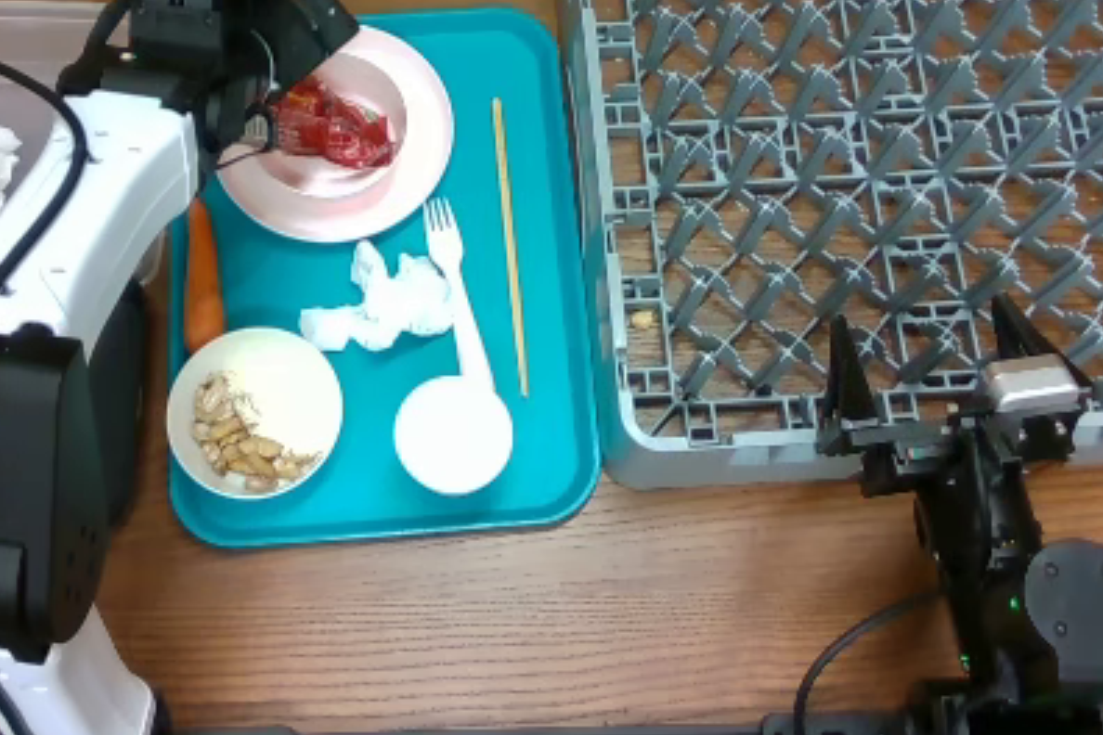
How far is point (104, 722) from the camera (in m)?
0.629
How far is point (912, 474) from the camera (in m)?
0.694
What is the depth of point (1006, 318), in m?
0.740
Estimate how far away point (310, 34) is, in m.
0.796
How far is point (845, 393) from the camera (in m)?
0.706
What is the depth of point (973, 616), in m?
0.666
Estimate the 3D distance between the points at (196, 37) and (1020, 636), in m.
0.511
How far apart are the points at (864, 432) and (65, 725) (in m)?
0.431
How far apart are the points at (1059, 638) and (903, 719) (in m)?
0.154
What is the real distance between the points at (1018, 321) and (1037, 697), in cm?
21.6
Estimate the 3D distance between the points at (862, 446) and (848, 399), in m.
0.029
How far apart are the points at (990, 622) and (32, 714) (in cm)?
46.0
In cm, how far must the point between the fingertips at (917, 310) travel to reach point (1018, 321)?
5.5
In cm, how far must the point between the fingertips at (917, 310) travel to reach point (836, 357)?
5.6
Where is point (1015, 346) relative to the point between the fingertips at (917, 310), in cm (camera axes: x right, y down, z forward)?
5.6, 2.1, -0.4
